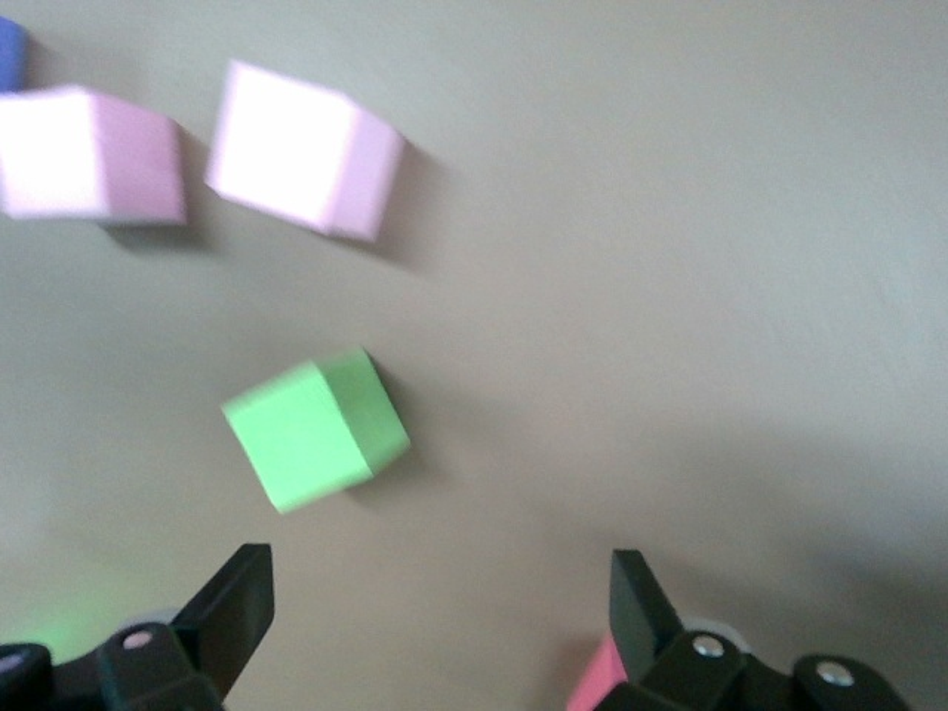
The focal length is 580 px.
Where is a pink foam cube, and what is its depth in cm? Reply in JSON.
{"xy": [86, 154], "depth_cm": 28.6}
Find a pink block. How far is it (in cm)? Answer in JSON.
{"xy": [301, 154], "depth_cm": 26.2}
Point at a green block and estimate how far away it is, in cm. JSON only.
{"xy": [317, 428], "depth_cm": 28.5}
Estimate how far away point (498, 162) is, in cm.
30.5
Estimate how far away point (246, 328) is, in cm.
35.1
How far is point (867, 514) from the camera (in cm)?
29.9
